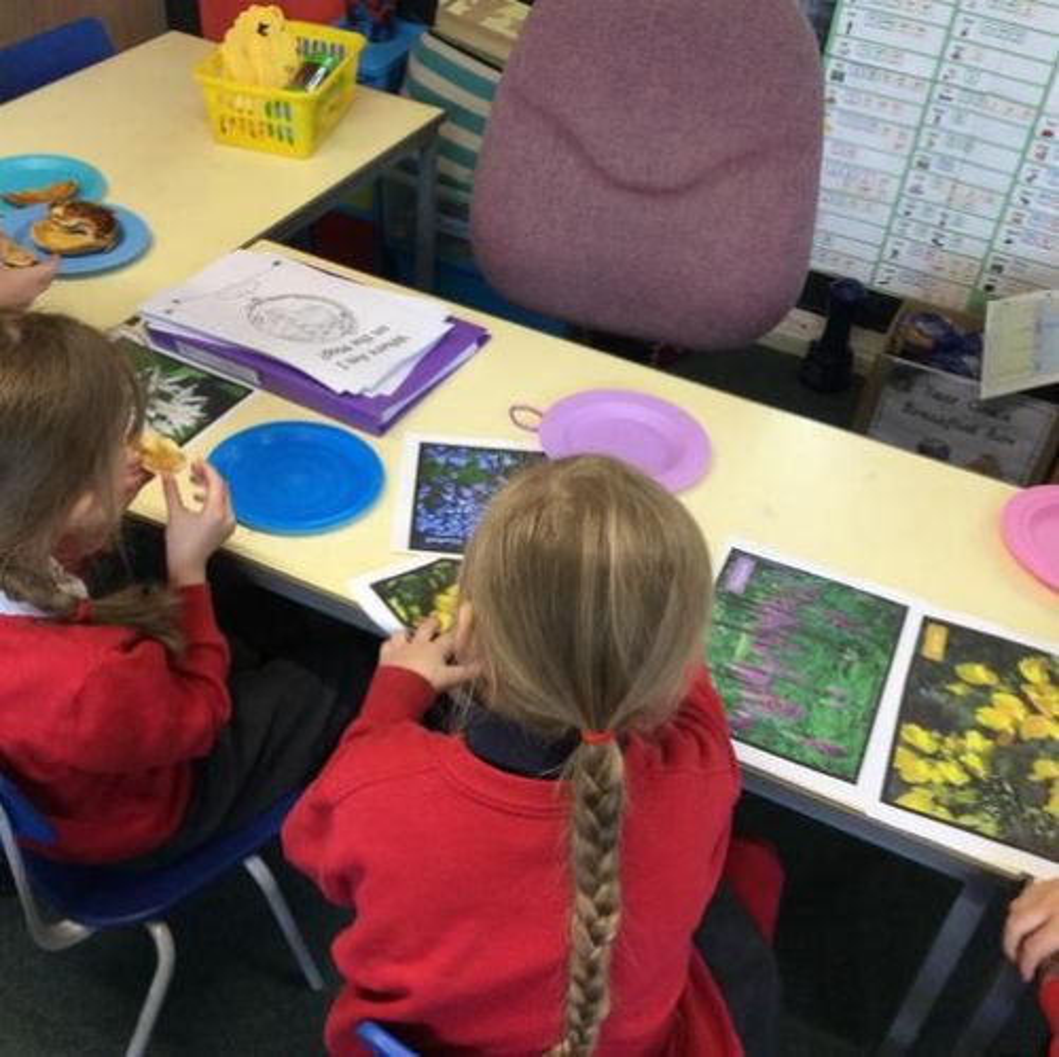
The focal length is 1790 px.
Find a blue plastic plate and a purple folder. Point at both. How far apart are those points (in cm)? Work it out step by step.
Blue plastic plate: at (297, 477), depth ≈ 163.7 cm
Purple folder: at (310, 388), depth ≈ 170.5 cm
Difference across the image ≈ 8.7 cm
Depth difference = 170.5 - 163.7 = 6.8 cm
Total distance = sqrt(difference across the image^2 + depth difference^2) = sqrt(8.7^2 + 6.8^2) = 11.0 cm
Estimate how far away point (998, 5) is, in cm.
236.6
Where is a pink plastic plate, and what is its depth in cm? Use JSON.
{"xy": [627, 435], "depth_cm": 173.3}
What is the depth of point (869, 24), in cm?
246.8
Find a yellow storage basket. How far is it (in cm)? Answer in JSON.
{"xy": [282, 104], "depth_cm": 207.6}
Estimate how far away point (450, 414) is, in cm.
173.0
